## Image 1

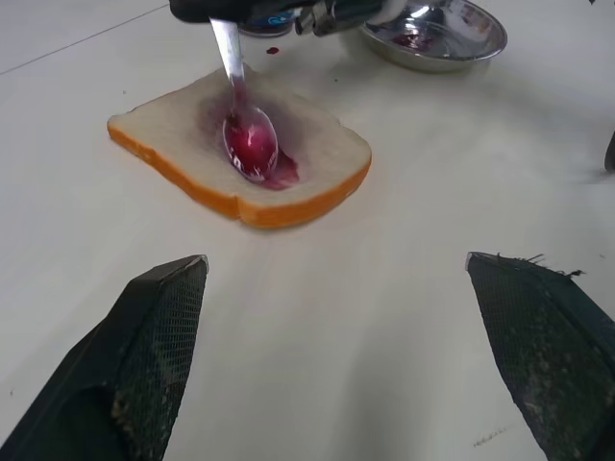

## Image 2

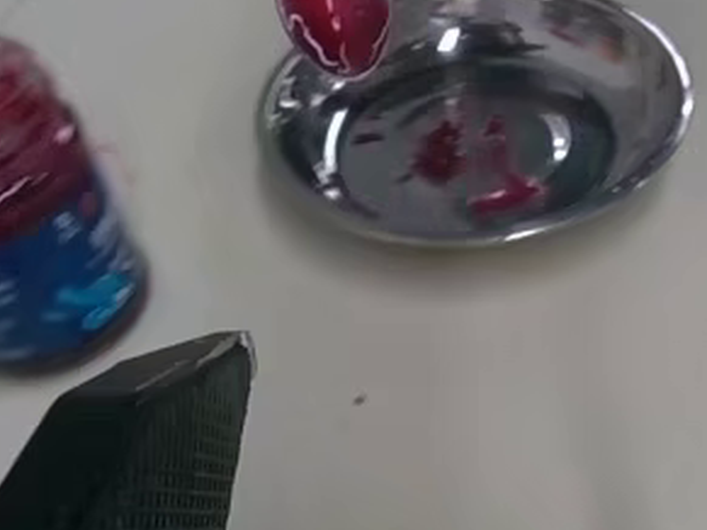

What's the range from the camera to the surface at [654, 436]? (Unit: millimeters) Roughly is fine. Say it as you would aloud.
two hundred thirty-seven millimetres
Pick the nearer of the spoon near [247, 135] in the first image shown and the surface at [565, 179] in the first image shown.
the spoon near [247, 135] in the first image shown
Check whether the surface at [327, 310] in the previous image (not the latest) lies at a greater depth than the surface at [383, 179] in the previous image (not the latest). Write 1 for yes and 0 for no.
0
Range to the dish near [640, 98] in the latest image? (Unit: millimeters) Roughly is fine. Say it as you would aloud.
three hundred thirteen millimetres
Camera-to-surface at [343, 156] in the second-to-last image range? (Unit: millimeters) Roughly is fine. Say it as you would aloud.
two hundred twenty-six millimetres
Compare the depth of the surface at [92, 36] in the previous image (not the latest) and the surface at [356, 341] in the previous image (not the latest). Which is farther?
the surface at [92, 36] in the previous image (not the latest)
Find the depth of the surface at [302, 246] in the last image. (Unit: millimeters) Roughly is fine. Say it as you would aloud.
three hundred twelve millimetres
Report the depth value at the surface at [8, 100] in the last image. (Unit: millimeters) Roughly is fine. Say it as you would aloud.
two hundred fifty-four millimetres
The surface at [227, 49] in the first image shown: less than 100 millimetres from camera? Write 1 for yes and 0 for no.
0
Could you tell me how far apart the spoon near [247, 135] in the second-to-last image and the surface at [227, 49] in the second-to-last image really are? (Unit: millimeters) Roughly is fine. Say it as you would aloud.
forty-five millimetres
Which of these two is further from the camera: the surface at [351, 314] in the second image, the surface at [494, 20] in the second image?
the surface at [494, 20] in the second image
